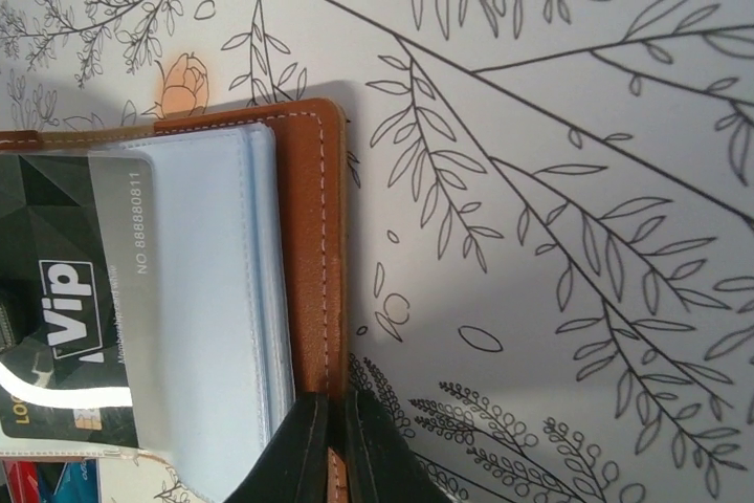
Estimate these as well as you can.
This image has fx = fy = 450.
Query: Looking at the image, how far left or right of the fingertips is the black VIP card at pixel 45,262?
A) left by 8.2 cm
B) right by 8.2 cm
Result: A
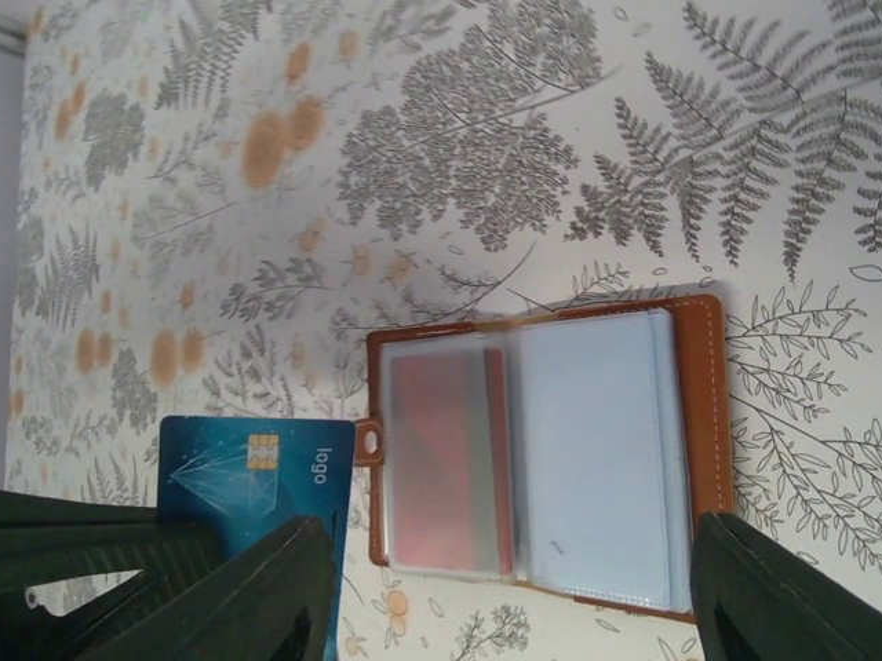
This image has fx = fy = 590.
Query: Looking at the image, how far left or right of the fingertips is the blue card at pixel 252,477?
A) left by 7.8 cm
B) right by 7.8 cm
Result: A
